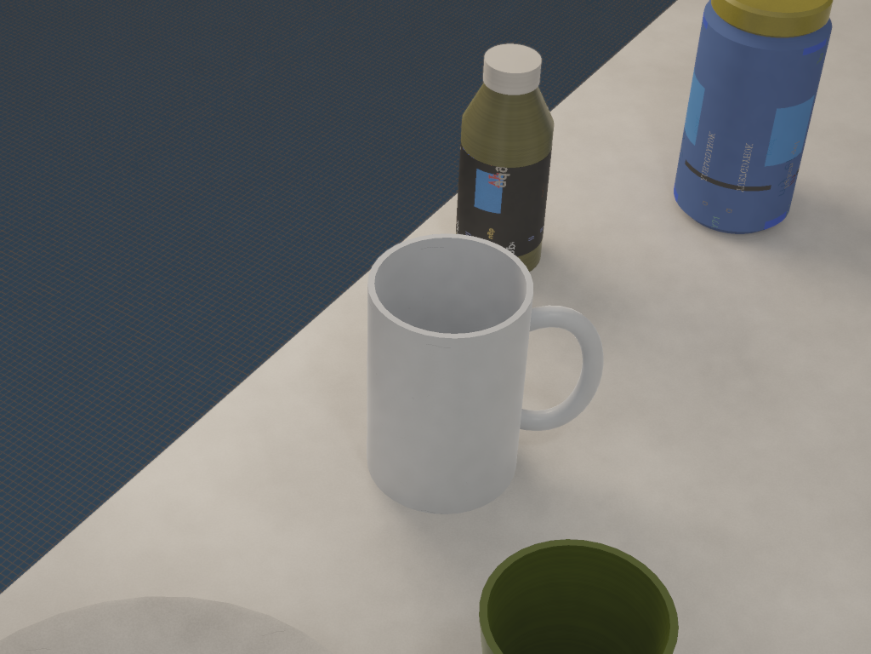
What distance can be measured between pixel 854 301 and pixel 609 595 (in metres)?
0.337

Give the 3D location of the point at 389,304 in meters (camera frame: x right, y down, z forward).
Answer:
(-0.022, -0.011, 0.687)

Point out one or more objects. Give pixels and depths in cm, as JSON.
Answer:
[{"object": "mug", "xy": [457, 381], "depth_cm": 64.3}]

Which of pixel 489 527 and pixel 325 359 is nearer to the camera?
pixel 489 527

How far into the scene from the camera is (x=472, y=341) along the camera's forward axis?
0.629m

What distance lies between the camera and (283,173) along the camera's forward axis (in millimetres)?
2465

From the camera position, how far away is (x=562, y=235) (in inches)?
34.17

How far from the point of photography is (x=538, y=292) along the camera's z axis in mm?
827

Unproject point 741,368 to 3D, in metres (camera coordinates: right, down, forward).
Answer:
(0.163, 0.022, 0.784)

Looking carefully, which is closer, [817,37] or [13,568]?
[817,37]

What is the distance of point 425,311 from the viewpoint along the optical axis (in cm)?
70.6

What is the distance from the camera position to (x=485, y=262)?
0.684 metres

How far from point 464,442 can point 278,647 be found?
4.90 inches

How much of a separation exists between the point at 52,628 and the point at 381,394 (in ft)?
0.570

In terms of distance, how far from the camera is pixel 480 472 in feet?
2.248

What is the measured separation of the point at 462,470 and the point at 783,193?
298 mm

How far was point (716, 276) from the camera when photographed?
84.3cm

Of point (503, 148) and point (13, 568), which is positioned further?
point (13, 568)
